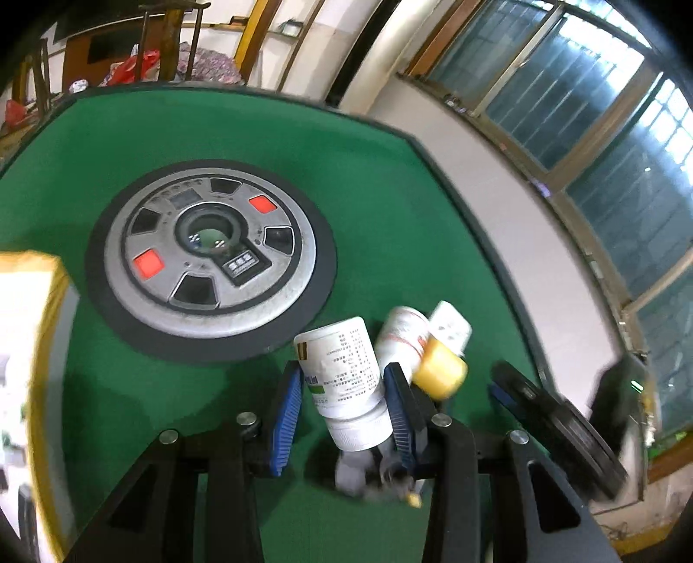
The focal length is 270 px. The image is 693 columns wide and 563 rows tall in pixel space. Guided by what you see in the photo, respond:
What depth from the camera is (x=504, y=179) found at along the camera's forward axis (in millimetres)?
963

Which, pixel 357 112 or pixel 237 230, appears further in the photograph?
pixel 357 112

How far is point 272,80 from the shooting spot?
4.781 feet

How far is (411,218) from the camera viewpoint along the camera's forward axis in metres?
0.357

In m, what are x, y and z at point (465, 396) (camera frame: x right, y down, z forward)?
(0.122, 0.097, 0.232)

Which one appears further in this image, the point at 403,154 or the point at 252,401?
the point at 403,154

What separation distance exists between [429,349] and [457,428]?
0.384ft

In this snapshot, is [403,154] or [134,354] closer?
[134,354]

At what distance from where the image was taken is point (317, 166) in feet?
1.074

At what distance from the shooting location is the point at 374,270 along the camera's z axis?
10.44 inches

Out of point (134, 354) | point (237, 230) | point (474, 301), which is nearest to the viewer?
point (134, 354)

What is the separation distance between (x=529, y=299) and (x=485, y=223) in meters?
0.405

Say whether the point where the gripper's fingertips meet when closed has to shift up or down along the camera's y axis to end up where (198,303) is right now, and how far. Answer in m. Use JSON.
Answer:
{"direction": "up", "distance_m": 0.031}

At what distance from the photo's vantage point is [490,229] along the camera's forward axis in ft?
3.471

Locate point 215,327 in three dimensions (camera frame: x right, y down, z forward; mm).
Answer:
(-86, 20, 166)

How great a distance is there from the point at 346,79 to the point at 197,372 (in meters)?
1.894

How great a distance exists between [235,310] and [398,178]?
1.185 ft

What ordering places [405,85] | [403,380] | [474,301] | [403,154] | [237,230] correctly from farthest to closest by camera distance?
[405,85] → [403,154] → [474,301] → [237,230] → [403,380]

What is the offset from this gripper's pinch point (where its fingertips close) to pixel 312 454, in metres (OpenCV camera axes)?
(-0.019, 0.066, 0.020)

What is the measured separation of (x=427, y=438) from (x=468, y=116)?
5.376ft

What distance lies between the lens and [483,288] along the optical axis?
0.350 metres

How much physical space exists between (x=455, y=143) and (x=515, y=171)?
40.3 cm

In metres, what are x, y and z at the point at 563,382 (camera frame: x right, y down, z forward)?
(0.897, 0.343, 0.765)

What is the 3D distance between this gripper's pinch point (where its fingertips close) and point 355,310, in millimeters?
101

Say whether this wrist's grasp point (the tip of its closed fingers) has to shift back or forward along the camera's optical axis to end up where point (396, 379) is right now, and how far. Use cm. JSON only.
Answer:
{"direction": "back", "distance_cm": 3.1}

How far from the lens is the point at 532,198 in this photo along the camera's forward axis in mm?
861

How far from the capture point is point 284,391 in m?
0.093
